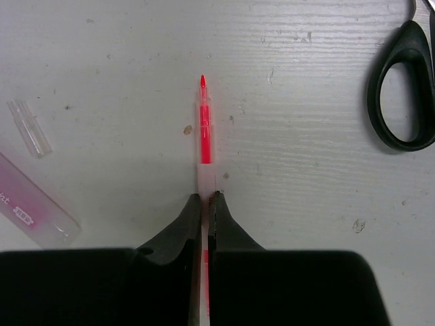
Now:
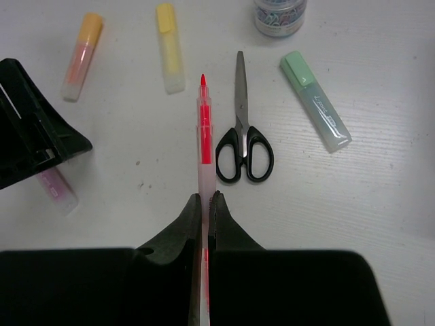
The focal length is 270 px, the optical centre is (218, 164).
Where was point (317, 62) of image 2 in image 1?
out of view
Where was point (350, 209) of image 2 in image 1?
out of view
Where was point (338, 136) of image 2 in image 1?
out of view
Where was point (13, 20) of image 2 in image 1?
out of view
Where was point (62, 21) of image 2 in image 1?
out of view
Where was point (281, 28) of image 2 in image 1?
out of view
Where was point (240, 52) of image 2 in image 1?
out of view
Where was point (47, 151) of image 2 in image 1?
out of view
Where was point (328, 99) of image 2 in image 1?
out of view
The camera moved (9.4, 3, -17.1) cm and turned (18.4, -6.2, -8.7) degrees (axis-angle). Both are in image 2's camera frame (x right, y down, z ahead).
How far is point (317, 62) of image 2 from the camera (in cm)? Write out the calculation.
In image 1: out of view, so can't triangulate
Depth by eye ≈ 29.8 cm
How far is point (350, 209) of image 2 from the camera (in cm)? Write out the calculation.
In image 1: out of view, so can't triangulate
Depth by eye ≈ 26.5 cm
